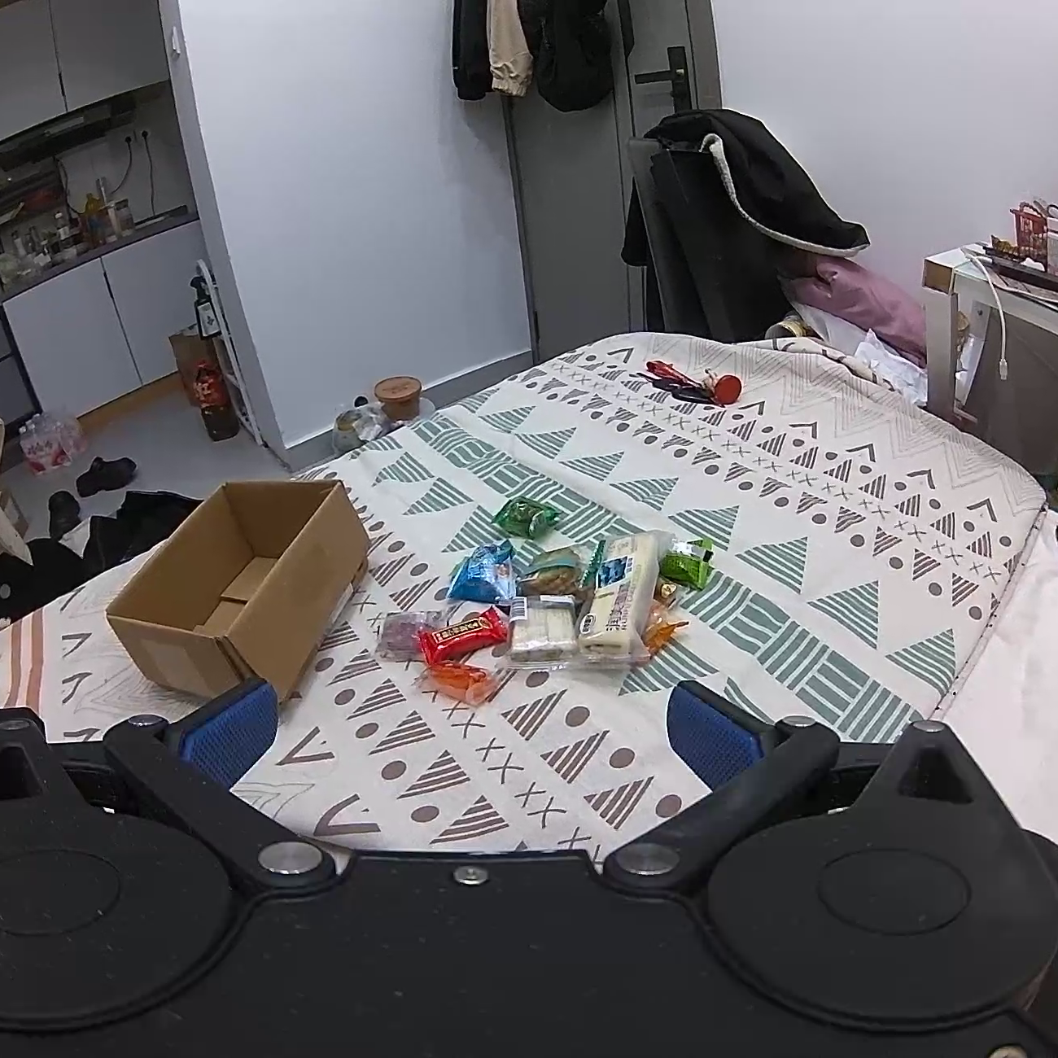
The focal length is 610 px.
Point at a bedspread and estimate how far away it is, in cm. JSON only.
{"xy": [867, 531], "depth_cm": 50.1}
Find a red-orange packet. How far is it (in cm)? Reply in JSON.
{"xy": [483, 630], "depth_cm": 47.9}
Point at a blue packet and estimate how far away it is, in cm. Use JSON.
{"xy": [483, 578], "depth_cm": 51.8}
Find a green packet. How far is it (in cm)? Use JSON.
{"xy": [523, 516], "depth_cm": 58.9}
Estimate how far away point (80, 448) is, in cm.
216.1
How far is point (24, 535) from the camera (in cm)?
170.7
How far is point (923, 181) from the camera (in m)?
0.750
